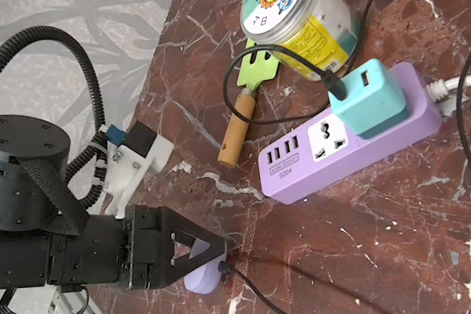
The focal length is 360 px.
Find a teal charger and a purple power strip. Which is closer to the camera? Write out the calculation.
Teal charger: pixel (372, 110), depth ≈ 25.0 cm
Purple power strip: pixel (319, 152), depth ≈ 31.4 cm
Comparison: 25.0 < 31.4
Closer to the camera: teal charger
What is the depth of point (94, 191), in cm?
32.4
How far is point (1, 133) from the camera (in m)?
0.239
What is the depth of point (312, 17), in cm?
31.2
